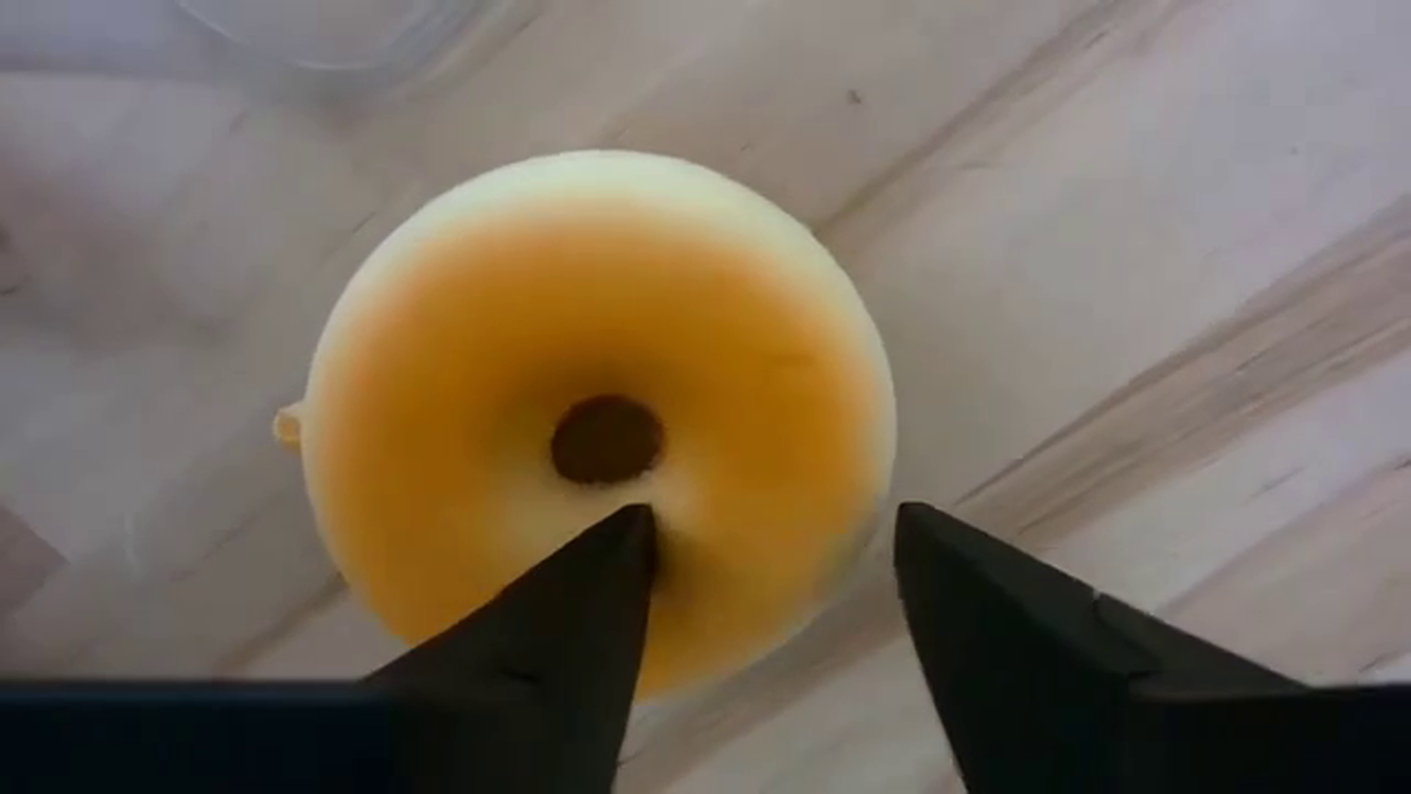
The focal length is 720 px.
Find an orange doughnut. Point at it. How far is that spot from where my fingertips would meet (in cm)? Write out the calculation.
Where the fingertips would meet: pixel (778, 529), depth ≈ 11.0 cm
Orange doughnut: pixel (600, 351), depth ≈ 8.3 cm
Forward = object depth - fingertip depth = 8.3 - 11.0 = -2.7 cm
Right of the fingertips ≈ -2.3 cm
Down from the fingertips ≈ -2.5 cm
Straight-line distance = √(forward² + right² + down²) = √((-2.7)² + (-2.3)² + (-2.5)²) = 4.3 cm
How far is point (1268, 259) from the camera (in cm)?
11.5
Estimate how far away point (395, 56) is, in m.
0.10
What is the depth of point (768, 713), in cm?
13.4
